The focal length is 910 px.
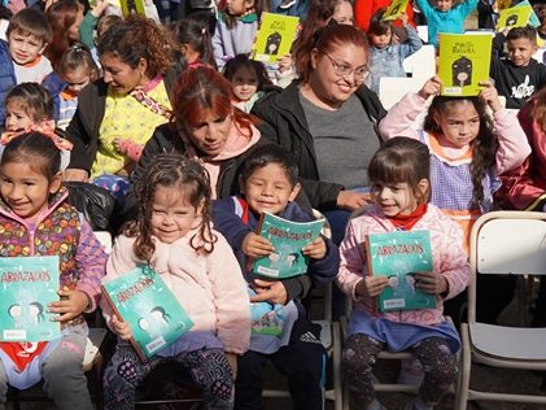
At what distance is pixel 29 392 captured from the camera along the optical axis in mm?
4271

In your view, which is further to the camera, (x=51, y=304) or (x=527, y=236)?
(x=527, y=236)

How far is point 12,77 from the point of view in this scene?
19.7ft

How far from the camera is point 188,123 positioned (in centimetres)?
412

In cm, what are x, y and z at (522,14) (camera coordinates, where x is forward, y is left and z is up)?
(696, -189, 145)

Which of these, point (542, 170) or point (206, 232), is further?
point (542, 170)

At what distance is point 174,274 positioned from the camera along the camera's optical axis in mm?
3654

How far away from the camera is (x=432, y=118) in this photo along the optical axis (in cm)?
458

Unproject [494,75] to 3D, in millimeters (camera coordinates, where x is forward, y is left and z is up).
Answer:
(6491, -1563, 916)

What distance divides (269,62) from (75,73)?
2.02 m

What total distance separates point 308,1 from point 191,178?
7977mm

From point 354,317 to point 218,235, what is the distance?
28.6 inches

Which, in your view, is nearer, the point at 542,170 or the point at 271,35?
the point at 542,170

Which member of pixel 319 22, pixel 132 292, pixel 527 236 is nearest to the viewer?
pixel 132 292

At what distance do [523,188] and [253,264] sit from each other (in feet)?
5.63

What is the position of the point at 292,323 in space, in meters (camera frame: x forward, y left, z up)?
(3.82, -0.08, -0.49)

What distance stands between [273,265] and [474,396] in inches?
39.0

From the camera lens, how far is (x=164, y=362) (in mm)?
3699

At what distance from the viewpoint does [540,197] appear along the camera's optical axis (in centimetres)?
462

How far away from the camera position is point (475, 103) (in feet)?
14.7

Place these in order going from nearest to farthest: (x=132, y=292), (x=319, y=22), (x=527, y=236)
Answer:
(x=132, y=292)
(x=527, y=236)
(x=319, y=22)

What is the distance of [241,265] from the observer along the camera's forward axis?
3.88 meters

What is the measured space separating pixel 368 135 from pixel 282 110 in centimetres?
47
